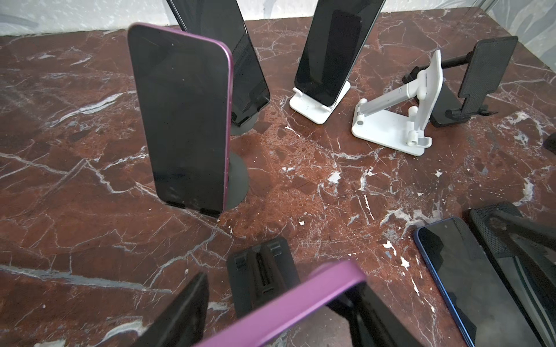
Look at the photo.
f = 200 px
1. Describe the move, relative to the hand, that would put the fingertips at the white stand at <394, 130>. Round it. Answer in a sentence.
Along the gripper's own axes, the white stand at <394, 130> is offset from the fingertips by 18 cm right, 1 cm up and 24 cm forward.
2. How much lateral travel brings the tool tip in line with the dark phone at <342, 18>? Round it. Answer in a sentence.
The TCP must translate sideways to align with the dark phone at <342, 18>, by 8 cm right.
3. I'd like to know the vertical offset, gripper frame, from my fingers' line to the dark phone at <342, 18>. Round it. Answer in a sentence.
The end-effector-frame vertical offset from the gripper line to the dark phone at <342, 18> comes out to 14 cm up.
